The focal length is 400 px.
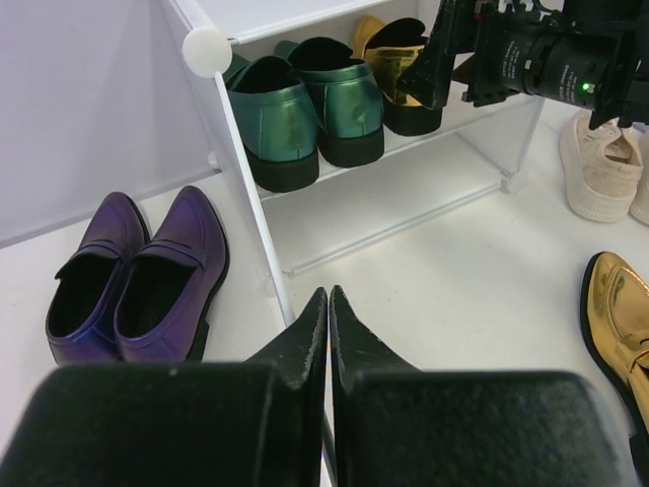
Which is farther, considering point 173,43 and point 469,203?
point 469,203

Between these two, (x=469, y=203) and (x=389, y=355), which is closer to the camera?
(x=389, y=355)

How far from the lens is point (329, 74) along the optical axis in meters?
0.410

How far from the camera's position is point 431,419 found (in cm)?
3.2

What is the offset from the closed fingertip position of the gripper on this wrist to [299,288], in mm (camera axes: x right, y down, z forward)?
(-39, 40, 392)

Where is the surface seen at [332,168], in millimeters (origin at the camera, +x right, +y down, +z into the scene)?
(3, -90, 470)

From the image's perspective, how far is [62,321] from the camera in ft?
1.449

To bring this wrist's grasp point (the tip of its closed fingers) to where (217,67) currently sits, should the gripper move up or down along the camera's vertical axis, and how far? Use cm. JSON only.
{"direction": "up", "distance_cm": 15.7}

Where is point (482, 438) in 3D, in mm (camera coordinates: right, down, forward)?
(12, 15, 31)

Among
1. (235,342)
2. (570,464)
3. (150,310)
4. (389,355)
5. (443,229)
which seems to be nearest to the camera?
(570,464)

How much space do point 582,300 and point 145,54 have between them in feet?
2.188

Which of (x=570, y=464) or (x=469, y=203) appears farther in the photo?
(x=469, y=203)

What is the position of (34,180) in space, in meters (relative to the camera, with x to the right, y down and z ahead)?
(-0.447, -0.099, 0.597)

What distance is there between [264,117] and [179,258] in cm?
20.3

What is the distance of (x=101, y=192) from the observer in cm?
65.8

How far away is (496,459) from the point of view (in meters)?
0.030

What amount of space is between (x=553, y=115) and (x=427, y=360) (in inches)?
22.27

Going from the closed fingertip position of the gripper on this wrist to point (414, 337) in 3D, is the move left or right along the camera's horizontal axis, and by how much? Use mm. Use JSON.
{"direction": "right", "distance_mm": 106}

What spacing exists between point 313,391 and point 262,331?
461 mm

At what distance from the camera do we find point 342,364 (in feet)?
0.262

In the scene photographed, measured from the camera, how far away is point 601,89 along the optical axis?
1.004ft

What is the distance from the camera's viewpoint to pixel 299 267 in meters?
0.558

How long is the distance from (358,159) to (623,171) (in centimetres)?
39.5

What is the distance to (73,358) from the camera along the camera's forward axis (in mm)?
422

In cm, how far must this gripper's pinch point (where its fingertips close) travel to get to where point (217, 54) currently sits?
24.1

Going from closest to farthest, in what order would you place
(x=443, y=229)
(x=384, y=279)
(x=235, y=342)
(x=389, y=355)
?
(x=389, y=355)
(x=235, y=342)
(x=384, y=279)
(x=443, y=229)

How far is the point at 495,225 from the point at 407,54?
0.940 feet
